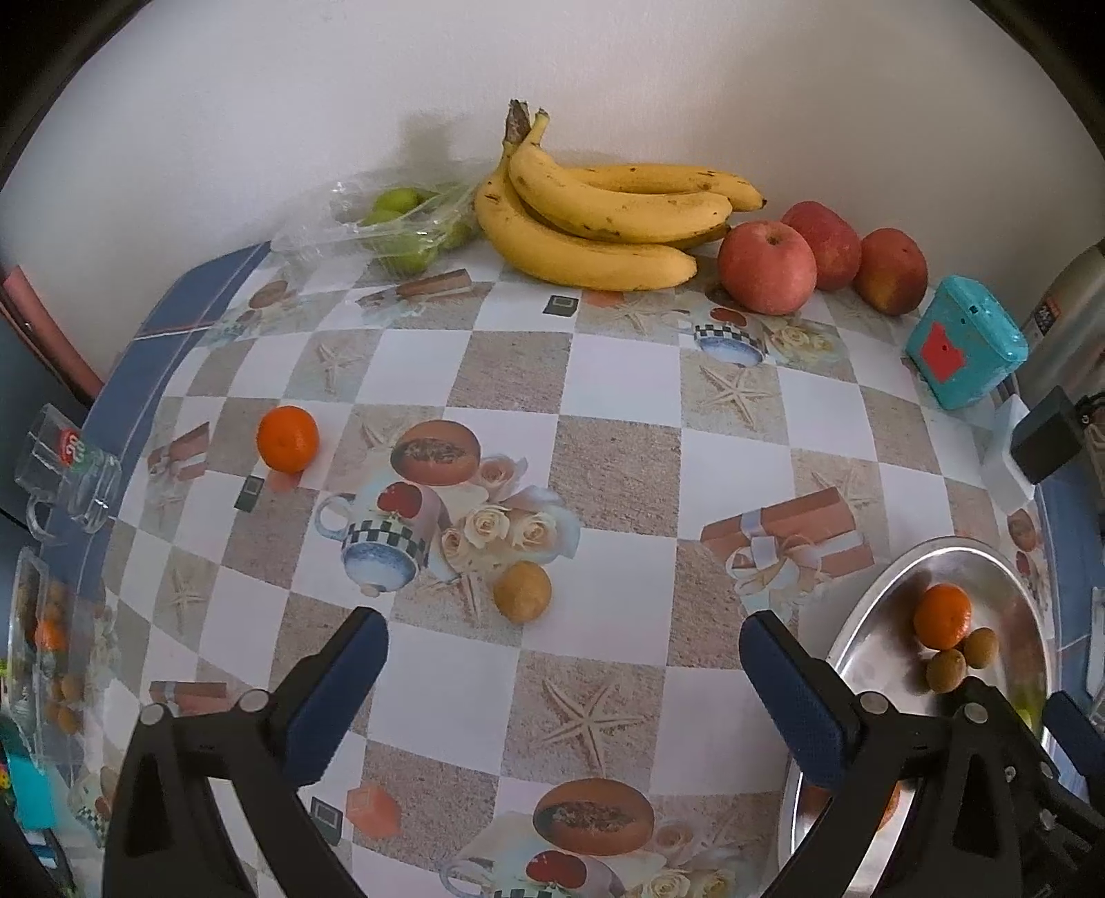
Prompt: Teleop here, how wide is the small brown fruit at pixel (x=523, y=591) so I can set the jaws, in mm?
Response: 26 mm

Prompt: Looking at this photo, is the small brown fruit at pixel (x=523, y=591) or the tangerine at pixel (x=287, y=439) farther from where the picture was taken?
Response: The tangerine

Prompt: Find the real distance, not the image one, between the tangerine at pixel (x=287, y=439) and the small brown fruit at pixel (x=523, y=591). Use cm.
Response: 16.1 cm

